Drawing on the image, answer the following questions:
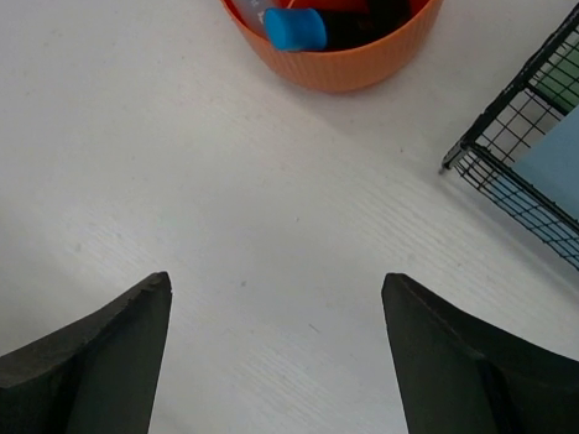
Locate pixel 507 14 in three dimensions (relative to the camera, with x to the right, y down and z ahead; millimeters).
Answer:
(160, -149, 355)

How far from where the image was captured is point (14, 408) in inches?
2.47

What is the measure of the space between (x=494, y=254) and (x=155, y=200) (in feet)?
0.85

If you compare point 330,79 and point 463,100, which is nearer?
point 330,79

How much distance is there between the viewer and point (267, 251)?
373 mm

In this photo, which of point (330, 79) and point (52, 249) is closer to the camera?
point (330, 79)

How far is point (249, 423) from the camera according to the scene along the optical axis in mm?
366

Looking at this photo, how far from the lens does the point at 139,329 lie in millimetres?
117

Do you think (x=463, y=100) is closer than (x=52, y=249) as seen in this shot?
Yes

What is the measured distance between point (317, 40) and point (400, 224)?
0.484 feet

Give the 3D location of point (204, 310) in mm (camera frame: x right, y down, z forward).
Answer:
(-66, 73, 378)

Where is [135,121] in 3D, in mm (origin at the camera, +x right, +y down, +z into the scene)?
(-127, -79, 399)

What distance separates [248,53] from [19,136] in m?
0.21

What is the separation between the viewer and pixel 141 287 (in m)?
0.13

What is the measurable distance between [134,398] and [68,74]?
1.233 ft

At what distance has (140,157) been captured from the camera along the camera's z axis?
1.299ft

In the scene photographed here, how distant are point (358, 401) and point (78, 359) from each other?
0.30 meters

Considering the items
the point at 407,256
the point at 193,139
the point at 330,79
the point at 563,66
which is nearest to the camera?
the point at 563,66

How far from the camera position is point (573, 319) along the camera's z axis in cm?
33.4

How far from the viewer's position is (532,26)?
35.1cm

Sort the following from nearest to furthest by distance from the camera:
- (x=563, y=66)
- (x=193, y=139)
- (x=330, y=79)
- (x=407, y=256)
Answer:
(x=563, y=66)
(x=330, y=79)
(x=407, y=256)
(x=193, y=139)

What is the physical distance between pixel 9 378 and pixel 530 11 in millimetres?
395

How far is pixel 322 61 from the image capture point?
28.8 cm
